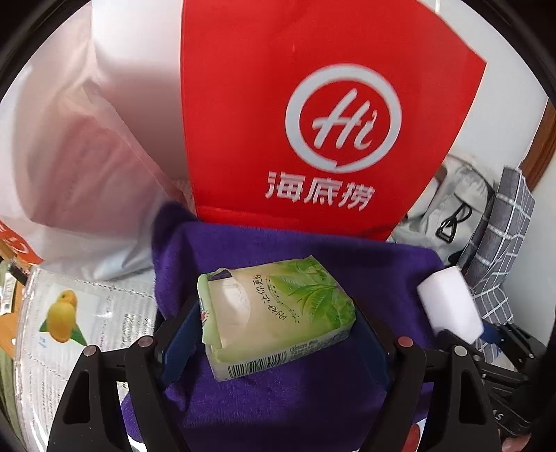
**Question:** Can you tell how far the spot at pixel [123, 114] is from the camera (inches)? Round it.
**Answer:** 7

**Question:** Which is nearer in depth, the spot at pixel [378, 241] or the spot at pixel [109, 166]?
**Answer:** spot at pixel [109, 166]

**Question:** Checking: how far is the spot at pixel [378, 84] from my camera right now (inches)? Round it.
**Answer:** 4

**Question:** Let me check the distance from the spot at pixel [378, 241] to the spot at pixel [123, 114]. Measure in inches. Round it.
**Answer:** 14

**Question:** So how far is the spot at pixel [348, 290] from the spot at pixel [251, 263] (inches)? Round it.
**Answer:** 4

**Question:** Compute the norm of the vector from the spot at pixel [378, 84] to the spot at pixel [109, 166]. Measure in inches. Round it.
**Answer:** 8

